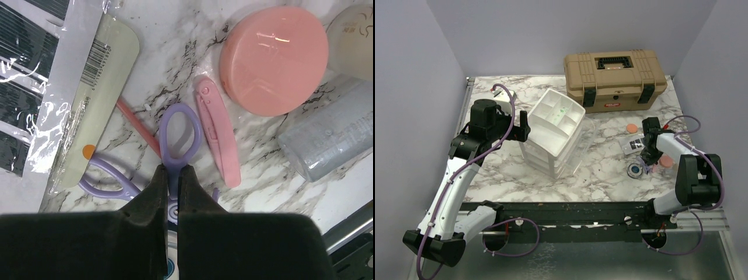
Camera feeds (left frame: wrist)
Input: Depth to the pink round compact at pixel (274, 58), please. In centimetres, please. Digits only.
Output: 11.3
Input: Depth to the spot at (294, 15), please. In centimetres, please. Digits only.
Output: 10.5
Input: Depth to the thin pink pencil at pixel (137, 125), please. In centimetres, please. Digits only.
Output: 13.2
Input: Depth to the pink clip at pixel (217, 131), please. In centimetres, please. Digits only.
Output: 14.0
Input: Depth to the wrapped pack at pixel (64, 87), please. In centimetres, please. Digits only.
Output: 11.8
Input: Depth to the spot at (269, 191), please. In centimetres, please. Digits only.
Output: 18.0
